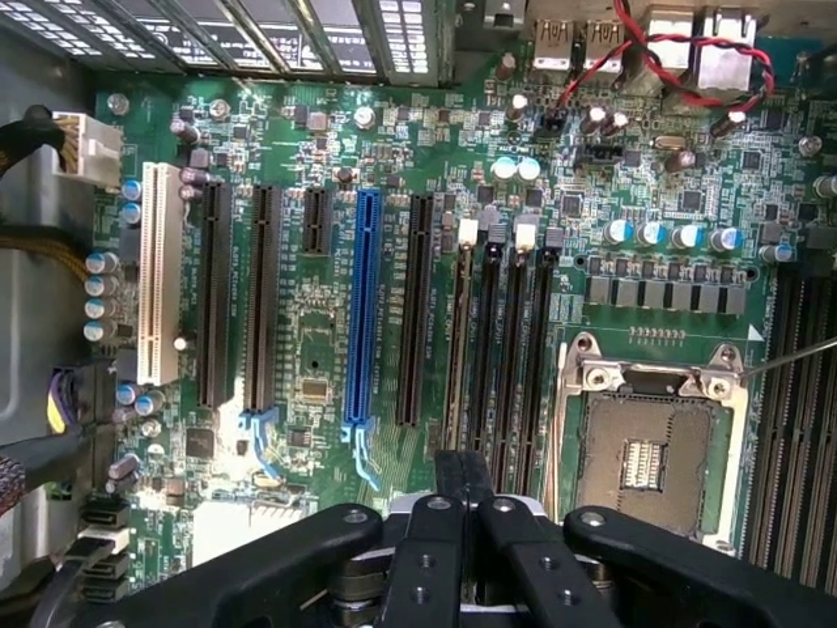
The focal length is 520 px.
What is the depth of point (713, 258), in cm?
19.9
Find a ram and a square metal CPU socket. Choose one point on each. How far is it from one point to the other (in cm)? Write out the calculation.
Ram: at (459, 353), depth ≈ 20.3 cm
Square metal CPU socket: at (650, 445), depth ≈ 20.5 cm
Difference across the image ≈ 8.5 cm
Depth difference = 20.5 − 20.3 = 0.2 cm
Distance = √(difference across the image² + depth difference²) = √(8.5² + 0.2²) = 8.5 cm
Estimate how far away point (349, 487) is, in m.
0.214
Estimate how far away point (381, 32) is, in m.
0.156
